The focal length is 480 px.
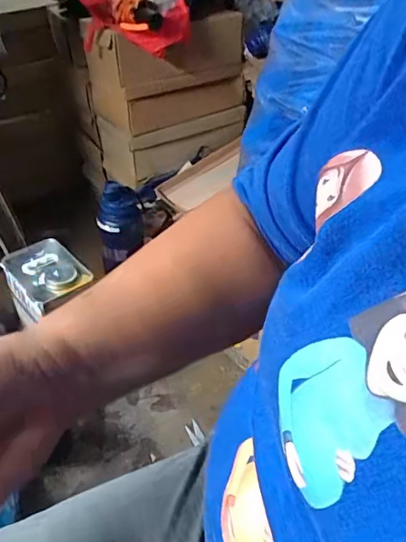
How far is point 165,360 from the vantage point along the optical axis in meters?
0.30

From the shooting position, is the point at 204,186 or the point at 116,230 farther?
the point at 204,186

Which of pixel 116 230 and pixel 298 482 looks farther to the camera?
pixel 116 230

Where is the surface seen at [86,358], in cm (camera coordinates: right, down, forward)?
(-6.5, 4.9, 27.2)

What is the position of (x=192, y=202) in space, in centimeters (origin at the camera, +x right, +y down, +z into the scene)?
(-2.5, -16.2, 115.4)

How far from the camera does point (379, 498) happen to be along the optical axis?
0.490ft

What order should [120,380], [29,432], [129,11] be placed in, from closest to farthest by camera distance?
1. [29,432]
2. [120,380]
3. [129,11]

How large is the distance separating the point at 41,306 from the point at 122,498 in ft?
1.64

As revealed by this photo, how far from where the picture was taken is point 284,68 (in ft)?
2.48

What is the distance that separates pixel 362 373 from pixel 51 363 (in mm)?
168

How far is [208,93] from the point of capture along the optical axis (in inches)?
44.01

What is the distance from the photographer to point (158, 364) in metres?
0.30

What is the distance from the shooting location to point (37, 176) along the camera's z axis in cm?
139.4

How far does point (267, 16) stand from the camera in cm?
107.4

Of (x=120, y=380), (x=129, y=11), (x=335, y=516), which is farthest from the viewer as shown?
(x=129, y=11)

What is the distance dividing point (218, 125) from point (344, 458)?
1.09 meters

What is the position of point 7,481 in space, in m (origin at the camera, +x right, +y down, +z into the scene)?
(-0.104, 0.112, 0.257)

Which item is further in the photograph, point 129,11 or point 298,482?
point 129,11

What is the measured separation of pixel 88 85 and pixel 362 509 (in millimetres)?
1149

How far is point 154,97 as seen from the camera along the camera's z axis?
1.04m

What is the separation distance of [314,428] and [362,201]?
0.288ft

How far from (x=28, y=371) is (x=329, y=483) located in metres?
0.16

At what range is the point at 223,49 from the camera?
108.3 cm
